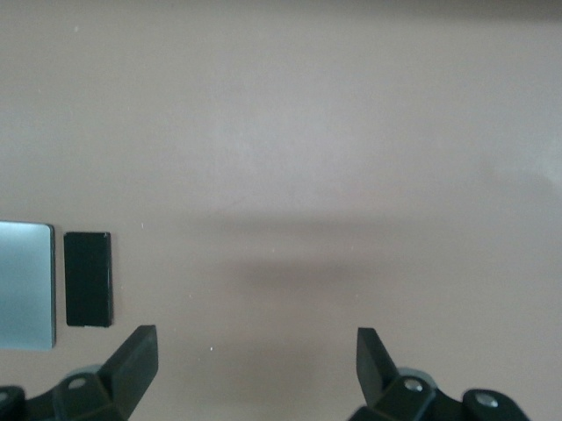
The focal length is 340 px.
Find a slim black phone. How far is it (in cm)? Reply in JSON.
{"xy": [89, 288], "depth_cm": 54.8}
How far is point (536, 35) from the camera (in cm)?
51.8
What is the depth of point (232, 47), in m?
0.518
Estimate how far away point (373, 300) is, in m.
0.558
